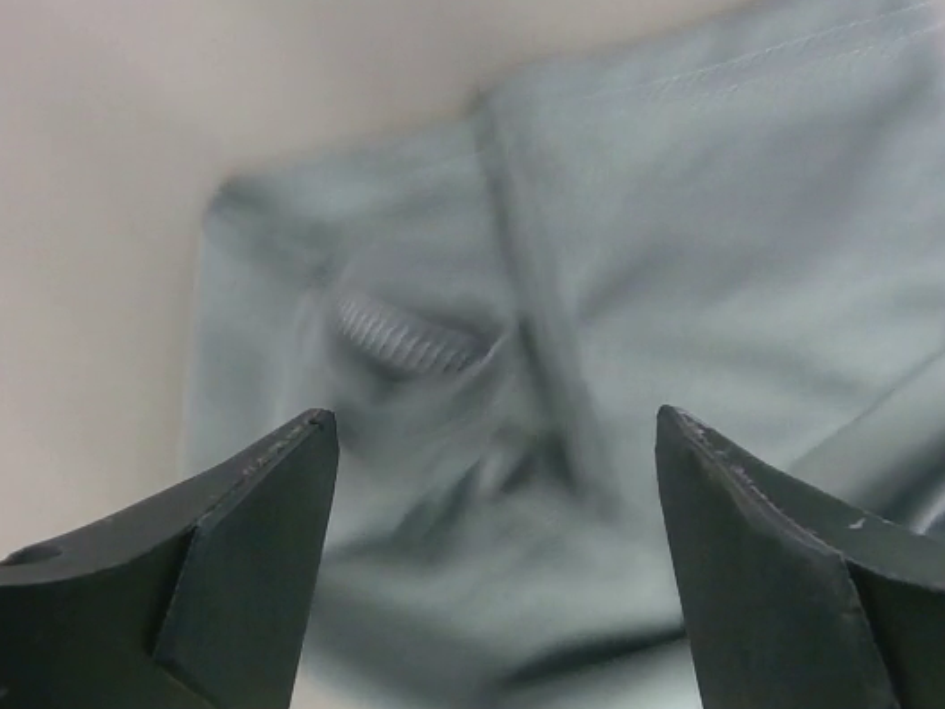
Sideways move to line up with the grey cloth at pixel (732, 219), please. In cm, please. A rough figure will do. Say it as you would aloud. -> right: six centimetres
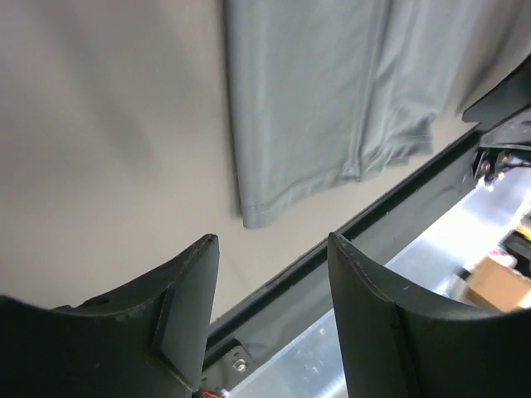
Sideways move to line up with the grey cloth at pixel (340, 83), please. In cm, please. A rough figure will do. Say it as you would aloud. -> right: five centimetres
